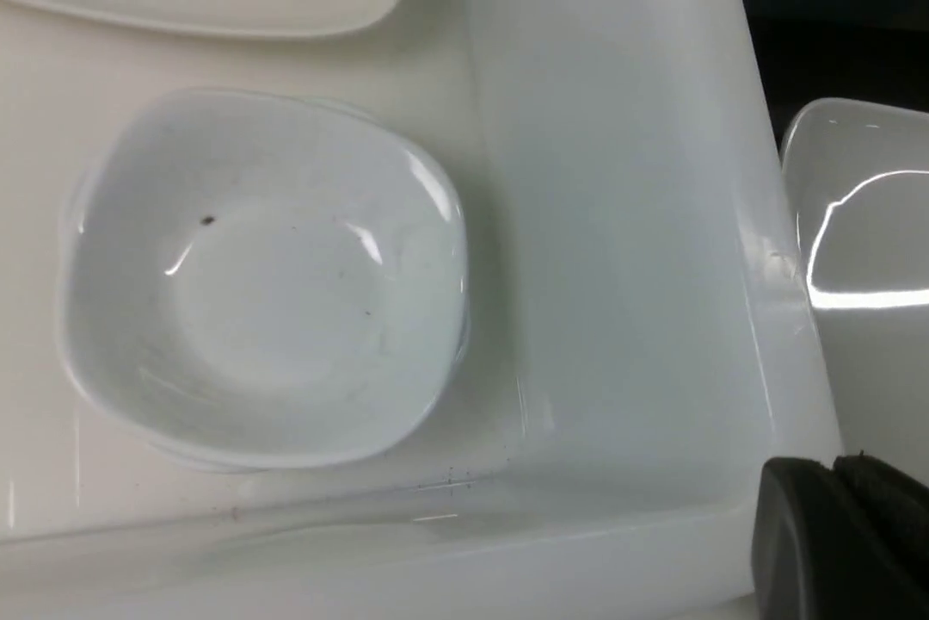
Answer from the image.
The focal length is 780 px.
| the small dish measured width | 12.9 cm |
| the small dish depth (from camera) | 28.4 cm |
